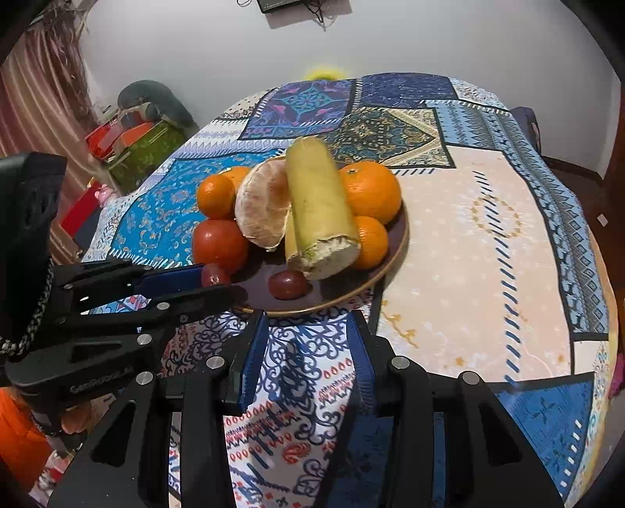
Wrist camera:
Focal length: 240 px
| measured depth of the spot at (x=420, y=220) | 19.0 centimeters |
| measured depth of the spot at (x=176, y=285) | 14.8 centimeters |
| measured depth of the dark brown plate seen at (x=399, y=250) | 16.0 centimeters |
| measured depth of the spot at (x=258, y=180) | 17.5 centimeters |
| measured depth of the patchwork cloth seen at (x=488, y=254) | 15.1 centimeters |
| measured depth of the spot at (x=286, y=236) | 17.8 centimeters |
